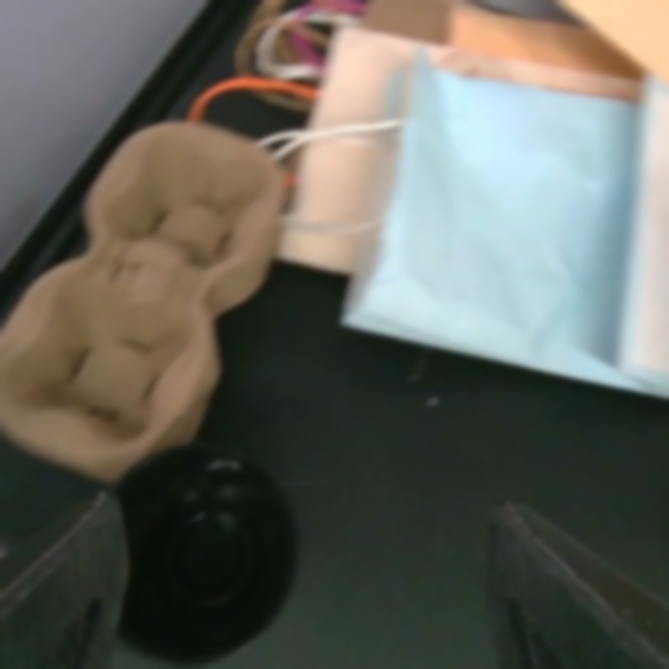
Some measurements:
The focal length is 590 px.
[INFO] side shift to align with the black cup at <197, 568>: left: 6.3 centimeters
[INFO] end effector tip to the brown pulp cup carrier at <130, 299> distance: 24.8 centimeters
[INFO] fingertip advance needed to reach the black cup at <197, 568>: 16.7 centimeters
